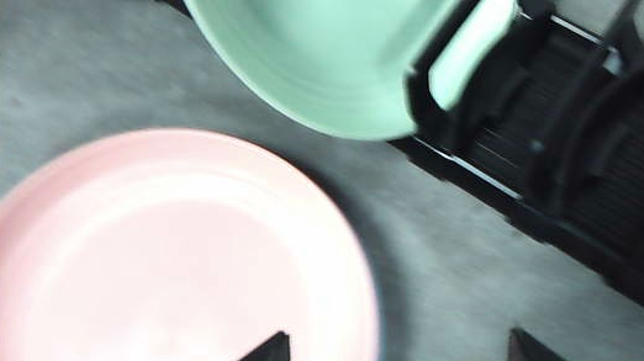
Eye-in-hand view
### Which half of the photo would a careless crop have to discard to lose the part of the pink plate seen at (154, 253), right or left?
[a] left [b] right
a

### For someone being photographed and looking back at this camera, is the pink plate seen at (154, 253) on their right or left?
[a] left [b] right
b

